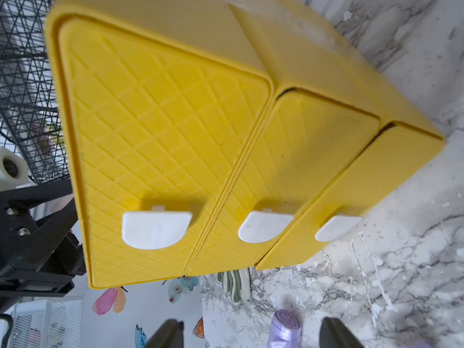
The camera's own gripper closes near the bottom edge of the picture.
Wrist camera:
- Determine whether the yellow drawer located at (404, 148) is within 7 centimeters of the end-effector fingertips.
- no
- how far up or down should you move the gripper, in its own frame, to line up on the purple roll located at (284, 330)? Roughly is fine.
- 17 centimeters down
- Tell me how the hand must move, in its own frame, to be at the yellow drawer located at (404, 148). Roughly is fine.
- 10 centimeters right, 5 centimeters up and 9 centimeters forward
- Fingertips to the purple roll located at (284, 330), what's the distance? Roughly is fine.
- roughly 22 centimeters
